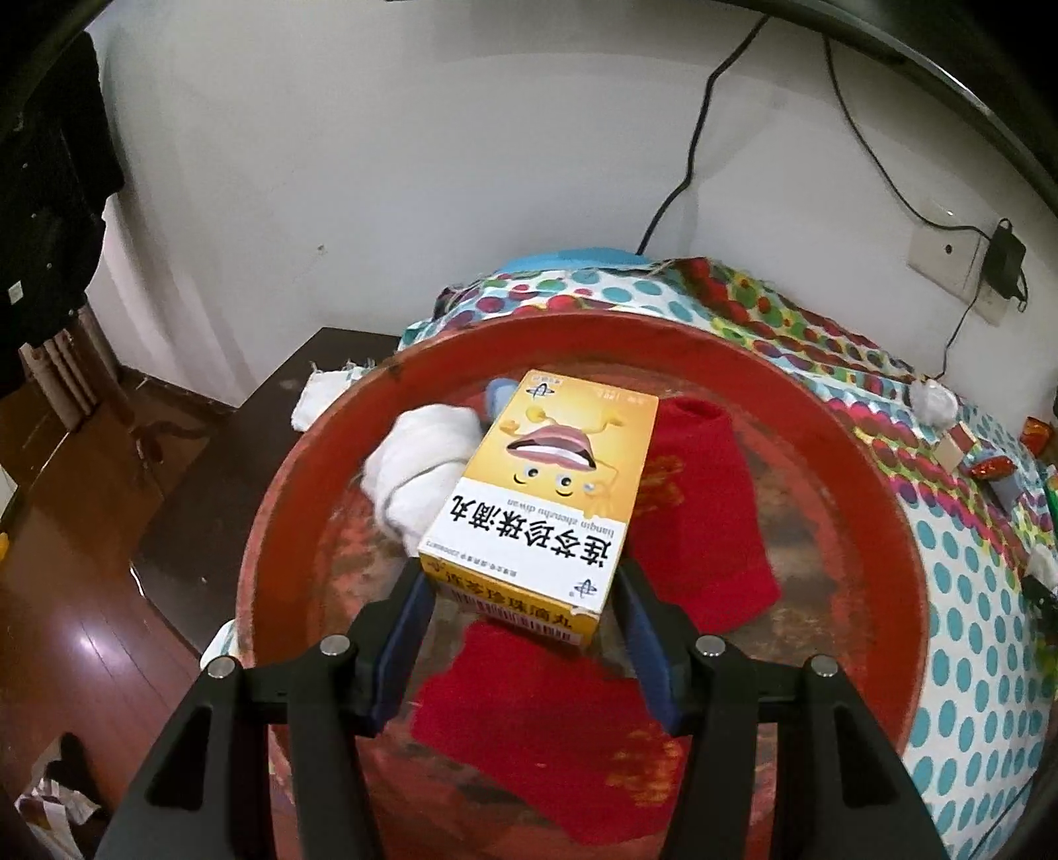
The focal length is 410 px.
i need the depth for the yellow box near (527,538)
~104 millimetres.
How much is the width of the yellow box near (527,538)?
~49 millimetres.
